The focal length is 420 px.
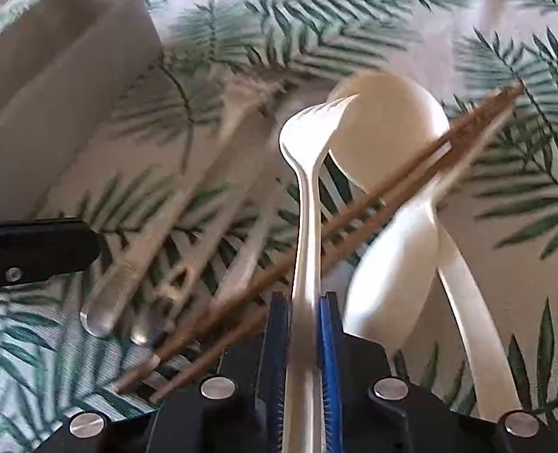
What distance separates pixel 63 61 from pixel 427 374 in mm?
223

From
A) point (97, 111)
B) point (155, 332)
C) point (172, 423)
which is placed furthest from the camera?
point (97, 111)

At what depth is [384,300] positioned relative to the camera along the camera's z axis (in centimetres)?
12.6

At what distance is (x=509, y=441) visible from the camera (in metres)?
0.061

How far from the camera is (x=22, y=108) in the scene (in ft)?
0.583

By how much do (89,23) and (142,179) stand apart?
0.564 ft

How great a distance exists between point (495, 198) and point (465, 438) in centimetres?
12.3

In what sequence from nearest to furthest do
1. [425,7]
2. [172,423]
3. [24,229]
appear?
[172,423] → [24,229] → [425,7]

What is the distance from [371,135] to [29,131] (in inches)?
6.65

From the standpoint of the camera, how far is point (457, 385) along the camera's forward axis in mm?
127

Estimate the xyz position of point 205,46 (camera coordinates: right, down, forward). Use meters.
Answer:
(-0.051, -0.120, 0.262)

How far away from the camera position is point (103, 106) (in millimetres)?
232

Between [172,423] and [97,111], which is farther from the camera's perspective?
[97,111]

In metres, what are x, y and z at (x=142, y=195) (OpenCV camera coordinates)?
(-0.066, -0.014, 0.196)

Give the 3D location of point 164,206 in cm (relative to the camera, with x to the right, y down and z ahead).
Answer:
(-5.3, -0.9, 19.1)

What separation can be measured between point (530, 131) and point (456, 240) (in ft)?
0.261

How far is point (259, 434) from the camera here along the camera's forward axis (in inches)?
2.87

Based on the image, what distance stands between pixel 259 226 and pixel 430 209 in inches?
2.76

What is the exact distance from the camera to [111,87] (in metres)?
0.232

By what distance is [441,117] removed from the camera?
0.551ft

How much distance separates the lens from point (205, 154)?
0.204 meters

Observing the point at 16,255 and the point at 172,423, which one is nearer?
the point at 172,423

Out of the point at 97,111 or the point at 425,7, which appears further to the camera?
the point at 425,7
